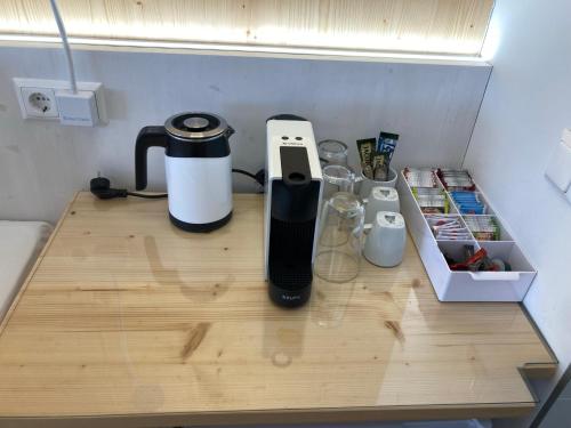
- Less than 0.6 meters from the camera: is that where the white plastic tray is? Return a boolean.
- False
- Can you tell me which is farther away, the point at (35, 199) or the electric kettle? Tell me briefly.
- the point at (35, 199)
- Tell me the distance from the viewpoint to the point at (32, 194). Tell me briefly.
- Close to 1.252 meters.
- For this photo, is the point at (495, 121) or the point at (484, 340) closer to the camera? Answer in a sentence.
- That would be the point at (484, 340).
